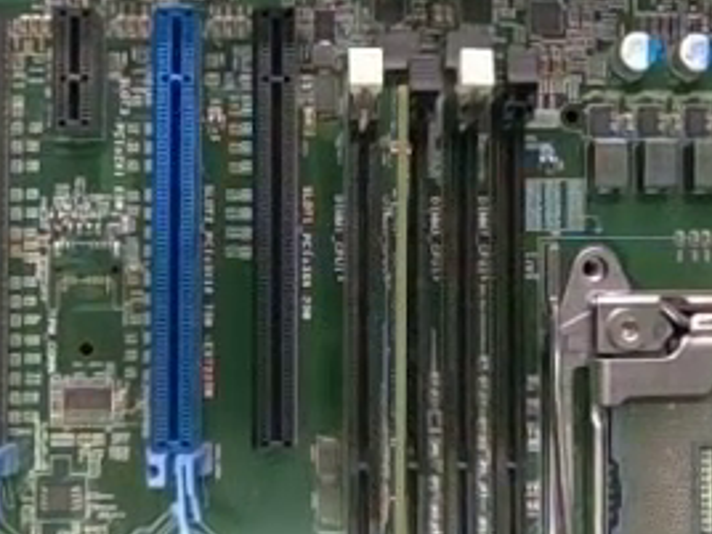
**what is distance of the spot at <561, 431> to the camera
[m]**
0.22 m

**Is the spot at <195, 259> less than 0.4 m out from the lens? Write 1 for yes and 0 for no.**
1

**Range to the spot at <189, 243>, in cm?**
21 cm

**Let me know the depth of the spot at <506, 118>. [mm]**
214 mm

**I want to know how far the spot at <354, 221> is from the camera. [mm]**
220 mm

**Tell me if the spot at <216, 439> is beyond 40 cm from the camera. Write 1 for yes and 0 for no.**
0

